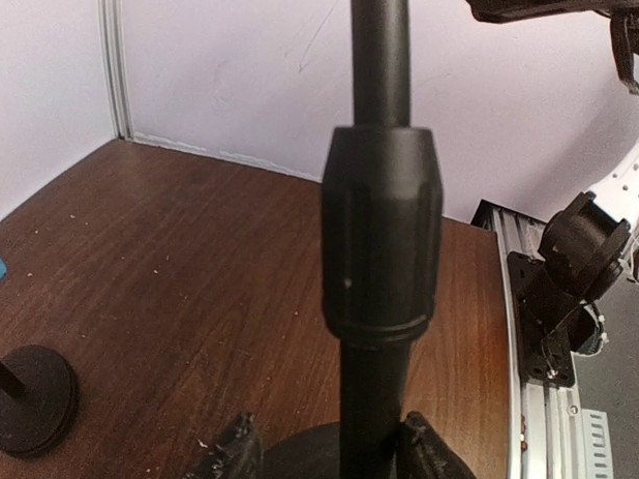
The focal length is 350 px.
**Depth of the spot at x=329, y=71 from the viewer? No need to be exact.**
47cm

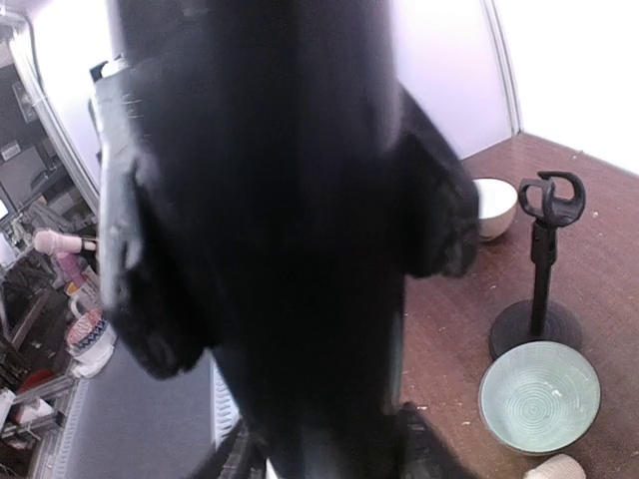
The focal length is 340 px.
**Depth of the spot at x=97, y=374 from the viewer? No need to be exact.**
56cm

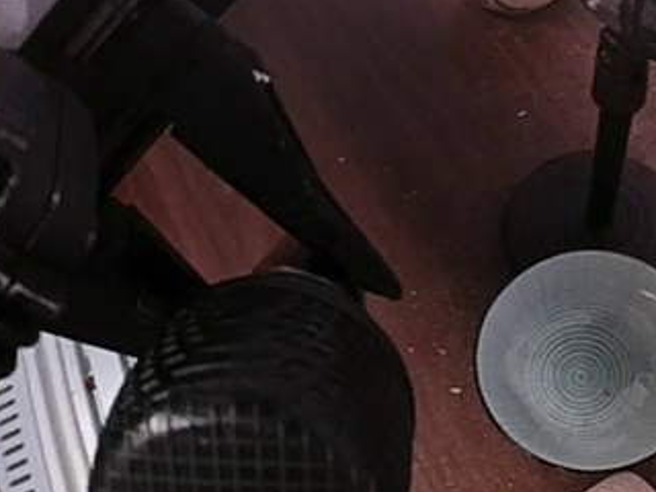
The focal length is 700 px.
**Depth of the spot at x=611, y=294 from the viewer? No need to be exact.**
33cm

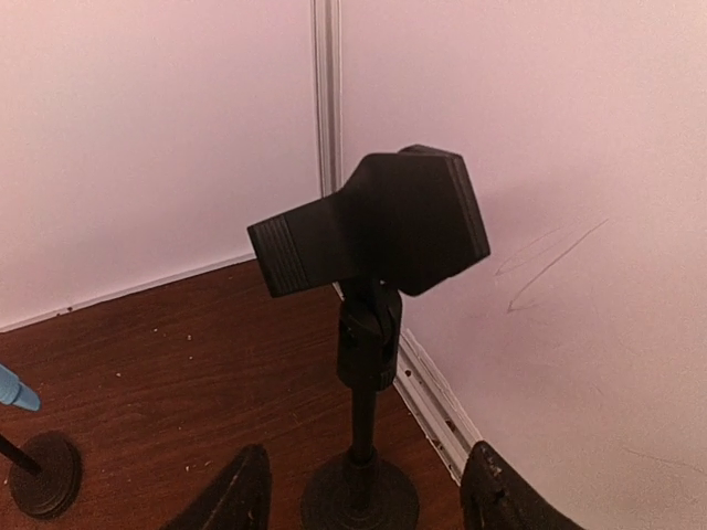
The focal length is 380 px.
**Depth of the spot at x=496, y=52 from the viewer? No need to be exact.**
23cm

